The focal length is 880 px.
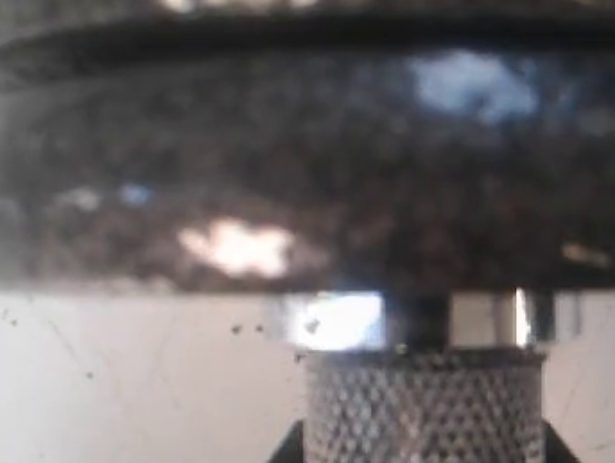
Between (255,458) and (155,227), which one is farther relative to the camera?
(255,458)

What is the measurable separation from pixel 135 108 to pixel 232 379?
9.3cm

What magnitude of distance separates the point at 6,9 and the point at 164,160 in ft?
0.05

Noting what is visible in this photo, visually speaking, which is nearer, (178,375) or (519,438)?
(519,438)

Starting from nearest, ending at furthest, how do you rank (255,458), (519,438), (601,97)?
(601,97), (519,438), (255,458)

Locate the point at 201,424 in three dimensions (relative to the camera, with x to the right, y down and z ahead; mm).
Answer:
(-17, 32, 148)

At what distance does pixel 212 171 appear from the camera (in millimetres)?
57

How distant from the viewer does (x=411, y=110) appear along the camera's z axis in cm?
5.4

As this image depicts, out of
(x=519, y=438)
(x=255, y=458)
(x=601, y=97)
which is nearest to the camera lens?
(x=601, y=97)

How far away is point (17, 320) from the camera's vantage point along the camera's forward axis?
0.15 meters

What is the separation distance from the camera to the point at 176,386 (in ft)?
0.49

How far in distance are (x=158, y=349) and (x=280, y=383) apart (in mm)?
21

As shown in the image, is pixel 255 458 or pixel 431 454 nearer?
pixel 431 454

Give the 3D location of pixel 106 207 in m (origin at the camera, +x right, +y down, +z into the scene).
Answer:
(-0.013, -0.002, 0.059)

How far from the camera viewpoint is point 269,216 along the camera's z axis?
0.182 ft

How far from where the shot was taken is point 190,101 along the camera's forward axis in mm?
59

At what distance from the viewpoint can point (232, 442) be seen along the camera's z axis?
0.484 feet

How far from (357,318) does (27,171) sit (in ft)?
0.08

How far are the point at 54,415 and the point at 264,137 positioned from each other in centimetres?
10.6

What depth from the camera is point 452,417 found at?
0.07 metres

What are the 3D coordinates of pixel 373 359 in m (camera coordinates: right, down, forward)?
(0.005, 0.010, 0.071)

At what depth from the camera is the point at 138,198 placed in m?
0.06
